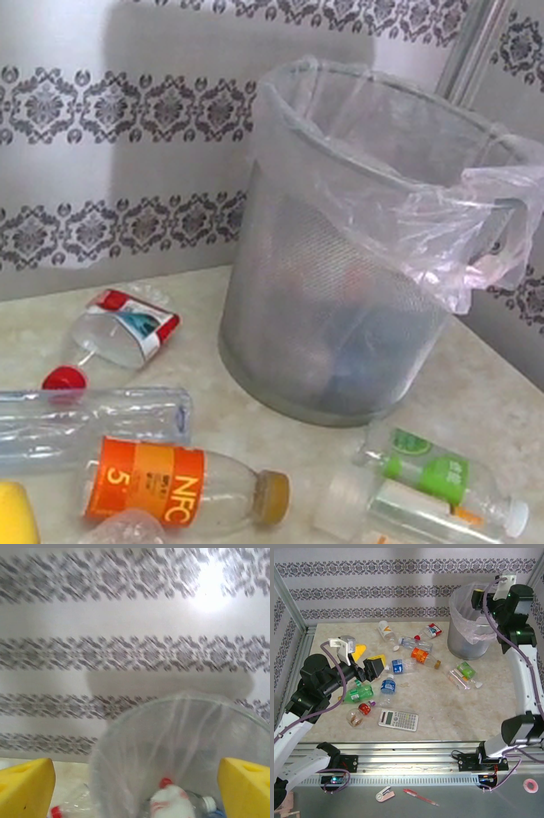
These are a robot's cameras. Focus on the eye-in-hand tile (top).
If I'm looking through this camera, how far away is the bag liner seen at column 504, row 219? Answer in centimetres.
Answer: That's 55.5 cm.
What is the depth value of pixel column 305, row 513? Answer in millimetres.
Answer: About 592 mm from the camera.
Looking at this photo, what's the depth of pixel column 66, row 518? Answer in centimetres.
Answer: 53.7 cm from the camera.
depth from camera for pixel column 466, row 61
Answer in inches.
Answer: Estimated at 34.0 in.
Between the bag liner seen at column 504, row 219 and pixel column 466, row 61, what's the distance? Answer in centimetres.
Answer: That's roughly 38.8 cm.
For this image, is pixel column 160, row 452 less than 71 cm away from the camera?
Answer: yep
